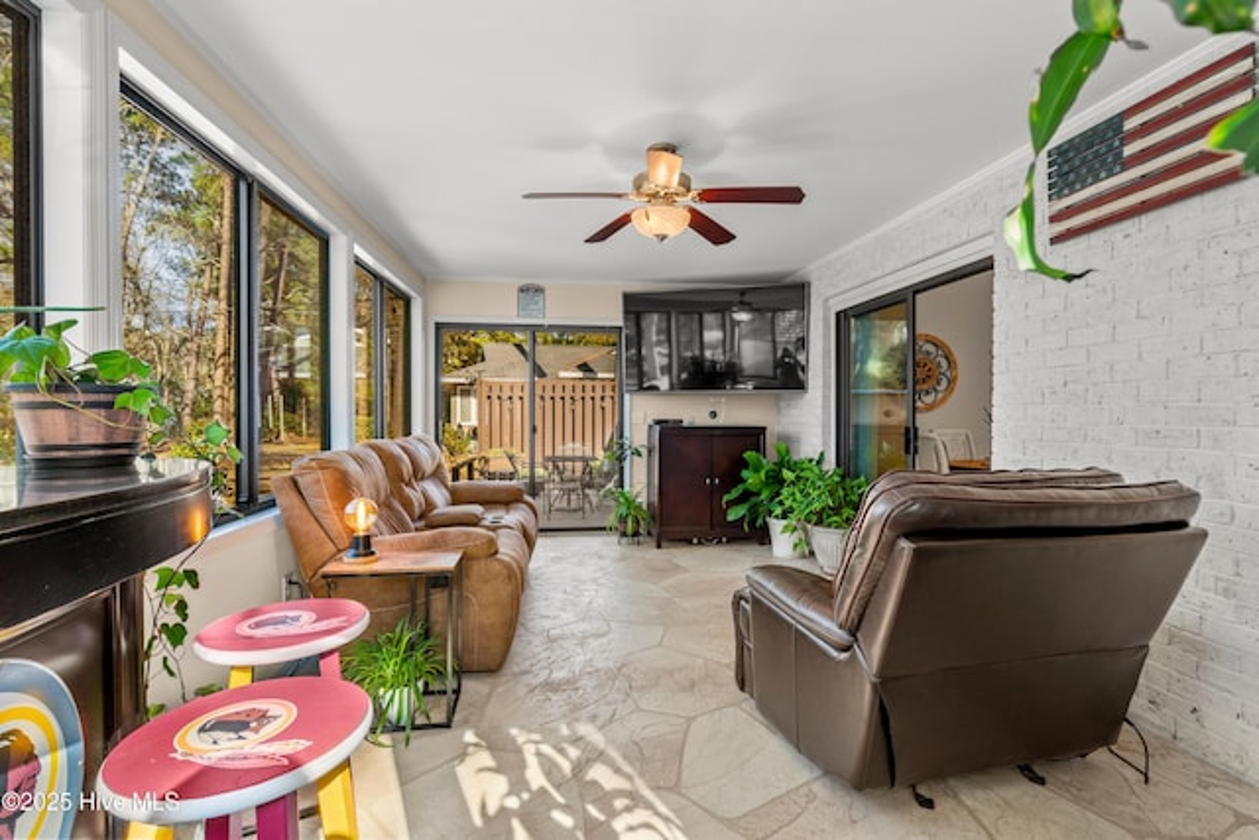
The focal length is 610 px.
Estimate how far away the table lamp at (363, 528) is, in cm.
245.8
